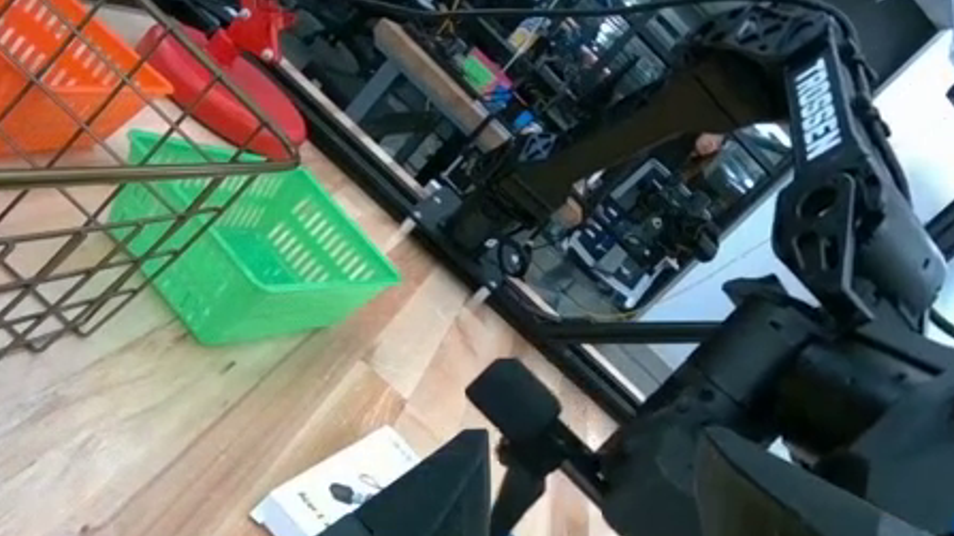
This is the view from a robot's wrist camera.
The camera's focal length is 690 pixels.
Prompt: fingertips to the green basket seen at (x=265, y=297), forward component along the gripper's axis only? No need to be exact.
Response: ~23 cm

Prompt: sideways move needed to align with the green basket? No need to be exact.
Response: Left 15 cm

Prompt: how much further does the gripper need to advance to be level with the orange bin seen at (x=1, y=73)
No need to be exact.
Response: ~26 cm

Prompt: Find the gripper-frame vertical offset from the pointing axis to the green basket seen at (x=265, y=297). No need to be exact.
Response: Down 4 cm

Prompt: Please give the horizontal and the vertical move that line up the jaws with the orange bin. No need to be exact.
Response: Left 27 cm / up 6 cm

